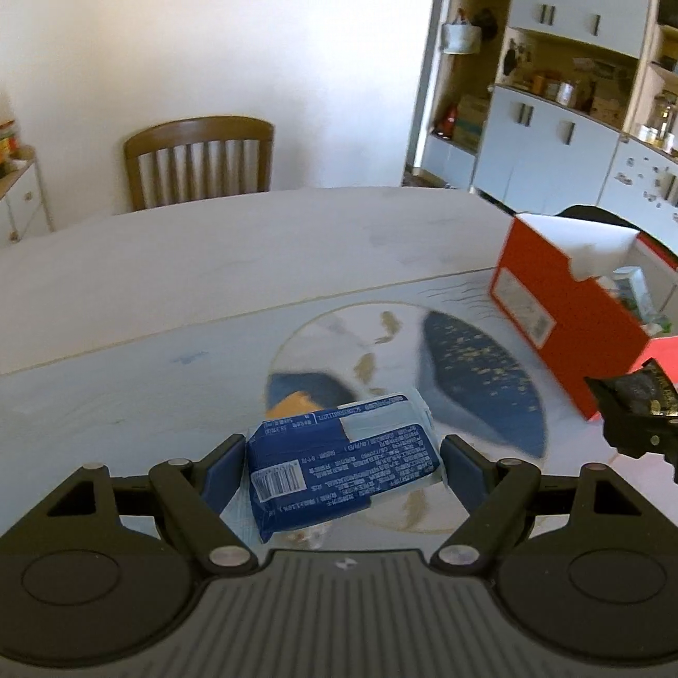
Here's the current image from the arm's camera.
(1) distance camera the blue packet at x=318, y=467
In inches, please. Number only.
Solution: 5.3
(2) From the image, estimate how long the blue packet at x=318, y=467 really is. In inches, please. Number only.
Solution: 2.8
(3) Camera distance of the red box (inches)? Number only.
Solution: 14.2
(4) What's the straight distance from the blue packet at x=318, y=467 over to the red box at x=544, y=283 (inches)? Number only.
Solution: 13.0
